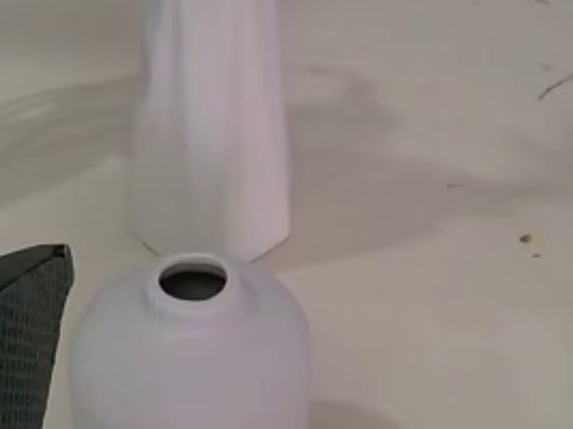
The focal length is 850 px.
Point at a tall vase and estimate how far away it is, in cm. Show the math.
Position in the image: (211, 153)
Endpoints: (144, 87), (280, 87)
Apparent span = 280 − 144 = 136 px
Actual span ≈ 5.5 cm
Distance from the camera = focal length × actual span / apparent span = 850 × 5.5 / 136 = 34.4 cm
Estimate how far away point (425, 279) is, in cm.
38.9
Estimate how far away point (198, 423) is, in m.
0.228
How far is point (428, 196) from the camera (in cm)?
43.8
